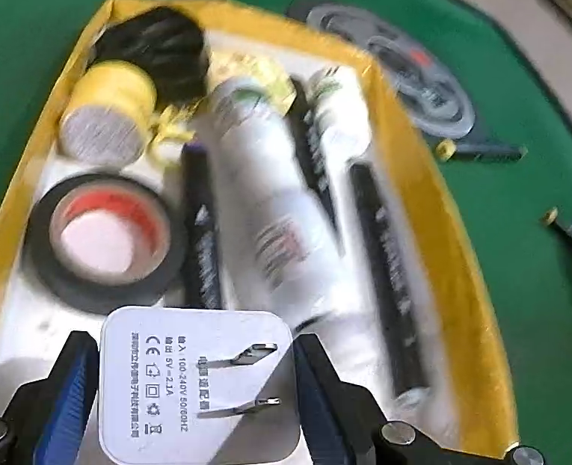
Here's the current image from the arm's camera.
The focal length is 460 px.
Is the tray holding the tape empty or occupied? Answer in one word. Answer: Occupied
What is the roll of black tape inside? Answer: A yellow-edged tray
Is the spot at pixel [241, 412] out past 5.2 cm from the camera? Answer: Yes
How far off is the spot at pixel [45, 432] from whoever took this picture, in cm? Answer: 6.9 cm
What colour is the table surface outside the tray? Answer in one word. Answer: Green
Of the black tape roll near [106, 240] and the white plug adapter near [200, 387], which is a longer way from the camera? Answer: The black tape roll
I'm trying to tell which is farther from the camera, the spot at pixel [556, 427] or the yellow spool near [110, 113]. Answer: The spot at pixel [556, 427]
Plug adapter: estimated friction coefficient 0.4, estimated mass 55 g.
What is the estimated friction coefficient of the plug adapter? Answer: 0.4
